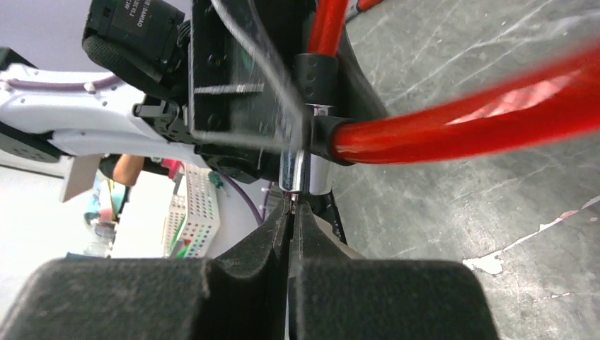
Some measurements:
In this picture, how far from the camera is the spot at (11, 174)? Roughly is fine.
about 261 centimetres
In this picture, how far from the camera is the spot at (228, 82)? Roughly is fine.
about 15 centimetres
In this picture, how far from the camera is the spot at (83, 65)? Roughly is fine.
about 54 centimetres
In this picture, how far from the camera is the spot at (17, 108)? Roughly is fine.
about 31 centimetres
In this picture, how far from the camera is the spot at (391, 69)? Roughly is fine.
about 36 centimetres
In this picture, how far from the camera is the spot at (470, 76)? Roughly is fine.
about 27 centimetres
